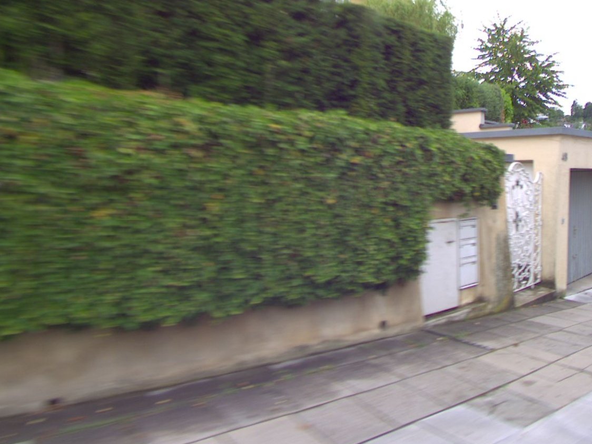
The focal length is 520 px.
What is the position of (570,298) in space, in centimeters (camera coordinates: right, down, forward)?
(417, 112, 762)

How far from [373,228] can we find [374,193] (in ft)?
1.02

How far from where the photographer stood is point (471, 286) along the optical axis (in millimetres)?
6317

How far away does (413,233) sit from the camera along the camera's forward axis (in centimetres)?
507

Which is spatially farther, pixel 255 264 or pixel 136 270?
pixel 255 264

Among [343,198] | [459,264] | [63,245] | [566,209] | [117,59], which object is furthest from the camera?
[566,209]

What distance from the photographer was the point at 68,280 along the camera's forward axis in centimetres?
336

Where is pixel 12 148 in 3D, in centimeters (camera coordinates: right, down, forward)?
(-165, -42, 324)

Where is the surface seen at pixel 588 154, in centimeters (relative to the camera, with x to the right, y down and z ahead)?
(488, -108, 828)

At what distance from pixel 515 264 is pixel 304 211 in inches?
208

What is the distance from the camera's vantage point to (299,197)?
14.3 feet

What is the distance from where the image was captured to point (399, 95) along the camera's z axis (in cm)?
618

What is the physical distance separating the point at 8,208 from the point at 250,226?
1.56 metres

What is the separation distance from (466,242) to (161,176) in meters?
3.96

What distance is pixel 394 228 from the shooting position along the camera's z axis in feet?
16.5

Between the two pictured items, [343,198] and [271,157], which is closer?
[271,157]

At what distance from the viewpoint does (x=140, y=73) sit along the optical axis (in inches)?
171

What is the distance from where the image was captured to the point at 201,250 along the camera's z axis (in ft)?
12.8

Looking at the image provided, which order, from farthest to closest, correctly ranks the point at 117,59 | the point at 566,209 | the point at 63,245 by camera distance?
the point at 566,209 → the point at 117,59 → the point at 63,245

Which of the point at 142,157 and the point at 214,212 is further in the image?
the point at 214,212

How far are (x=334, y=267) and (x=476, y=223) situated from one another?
2.69 meters

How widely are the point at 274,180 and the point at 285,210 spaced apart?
274 mm

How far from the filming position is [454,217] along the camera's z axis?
19.9 feet
